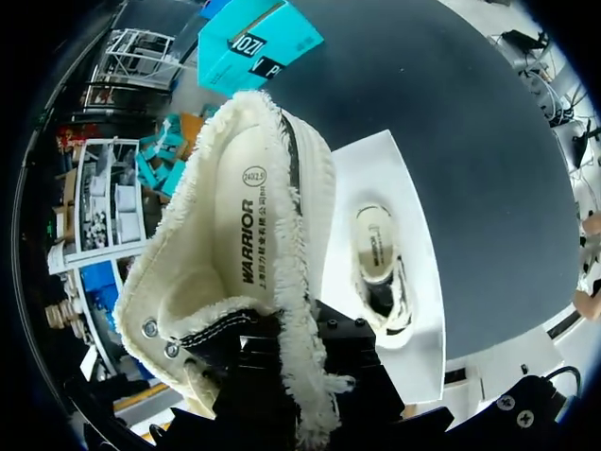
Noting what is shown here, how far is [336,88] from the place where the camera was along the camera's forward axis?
0.337m

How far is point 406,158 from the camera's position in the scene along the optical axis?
0.949ft

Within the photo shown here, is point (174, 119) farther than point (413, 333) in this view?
Yes

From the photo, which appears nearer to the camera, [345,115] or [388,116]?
[388,116]

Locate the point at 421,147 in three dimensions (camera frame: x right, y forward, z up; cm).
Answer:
(20.2, 27.2, 13.3)

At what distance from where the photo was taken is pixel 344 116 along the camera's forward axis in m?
0.339

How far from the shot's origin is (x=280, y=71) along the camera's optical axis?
40.5 cm

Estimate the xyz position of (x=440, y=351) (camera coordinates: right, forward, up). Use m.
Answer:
(0.260, 0.247, -0.233)

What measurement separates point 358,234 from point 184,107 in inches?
114.45

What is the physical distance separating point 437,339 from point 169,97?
4388mm

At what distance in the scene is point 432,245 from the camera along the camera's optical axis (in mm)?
279

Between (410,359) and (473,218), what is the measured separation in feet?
0.928

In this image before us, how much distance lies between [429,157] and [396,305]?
0.794 ft

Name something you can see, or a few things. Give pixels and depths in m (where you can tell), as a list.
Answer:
- shoebox (352, 188): 0.346 m
- shoe (239, 236)

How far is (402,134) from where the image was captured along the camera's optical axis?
0.942 ft

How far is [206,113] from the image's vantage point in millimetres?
1623

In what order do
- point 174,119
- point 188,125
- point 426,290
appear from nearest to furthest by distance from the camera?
point 426,290 < point 174,119 < point 188,125

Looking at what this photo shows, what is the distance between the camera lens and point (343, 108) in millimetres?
337
